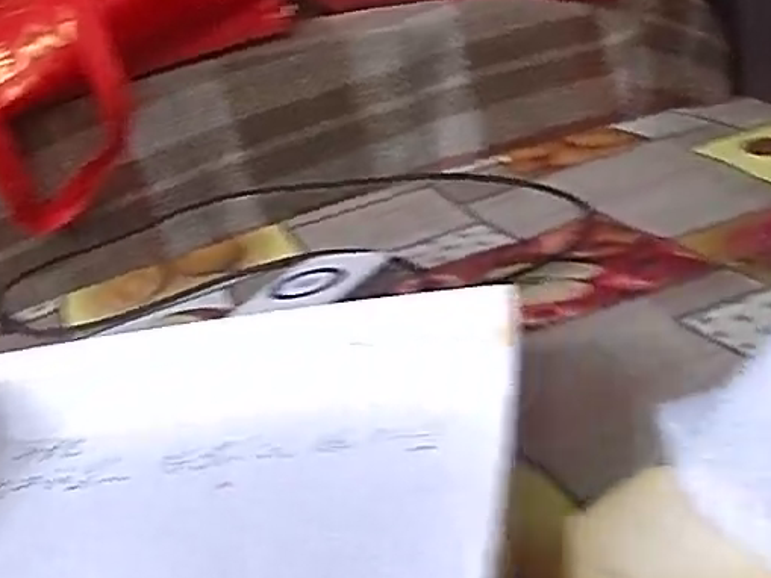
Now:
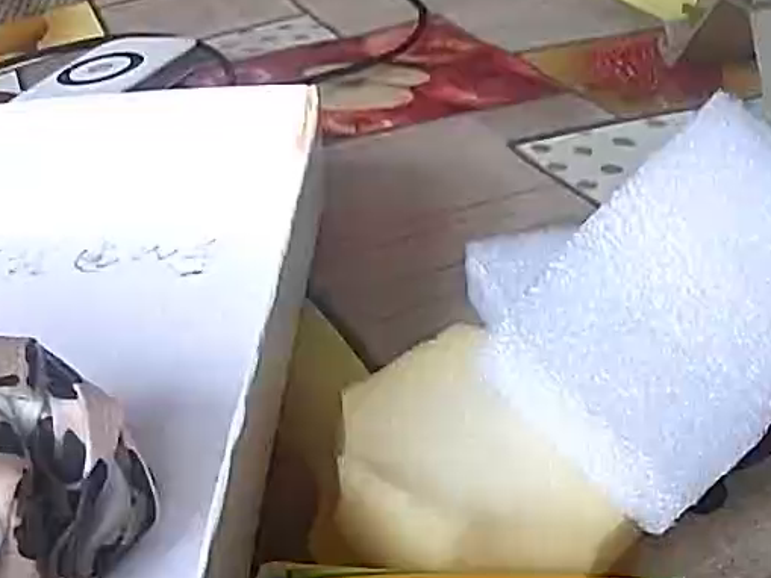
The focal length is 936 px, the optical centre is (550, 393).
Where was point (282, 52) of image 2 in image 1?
[466, 258]
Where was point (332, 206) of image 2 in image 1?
[532, 386]
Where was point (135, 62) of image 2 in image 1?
[338, 276]
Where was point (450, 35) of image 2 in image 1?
[612, 229]
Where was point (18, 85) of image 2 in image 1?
[232, 301]
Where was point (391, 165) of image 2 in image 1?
[578, 348]
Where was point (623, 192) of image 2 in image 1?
[769, 342]
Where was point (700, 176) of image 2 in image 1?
out of view
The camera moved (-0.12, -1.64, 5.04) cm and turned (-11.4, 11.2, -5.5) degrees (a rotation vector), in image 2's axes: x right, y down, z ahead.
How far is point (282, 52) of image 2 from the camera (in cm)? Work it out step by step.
Same point in image 1: (466, 258)
Lens distortion: too large to triangulate
Estimated depth ≈ 41.9 cm
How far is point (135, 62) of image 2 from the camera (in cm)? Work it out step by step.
Same point in image 1: (338, 276)
Lens distortion: too large to triangulate
Estimated depth ≈ 37.3 cm
